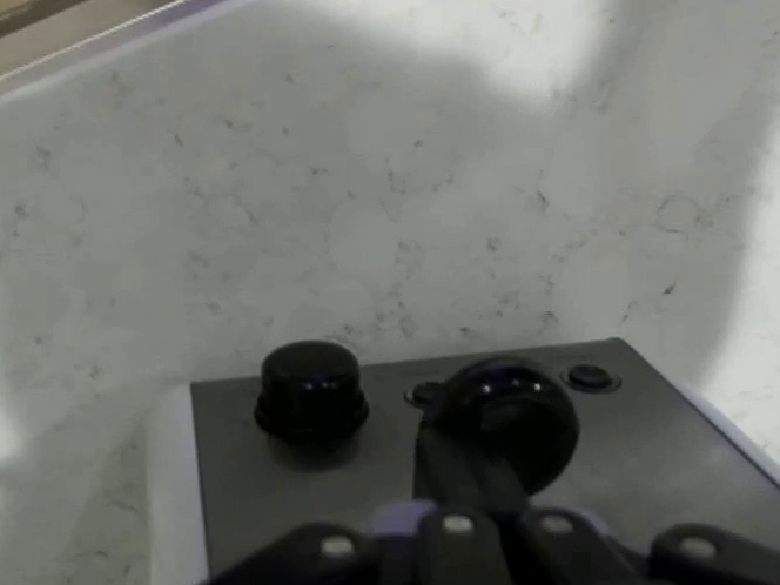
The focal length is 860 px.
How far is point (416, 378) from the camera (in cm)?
24.1
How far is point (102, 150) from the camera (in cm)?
23.0
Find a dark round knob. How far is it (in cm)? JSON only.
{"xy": [314, 405], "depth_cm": 20.9}
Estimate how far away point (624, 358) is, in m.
0.245
